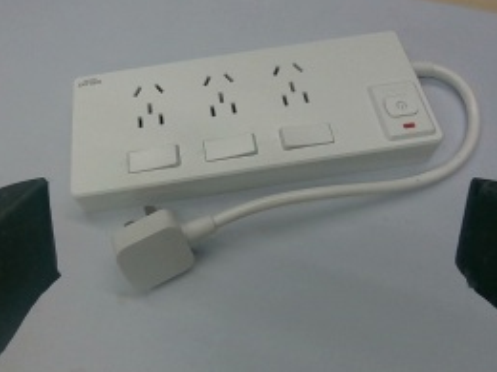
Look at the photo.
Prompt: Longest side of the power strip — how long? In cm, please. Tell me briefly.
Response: 20.9 cm.

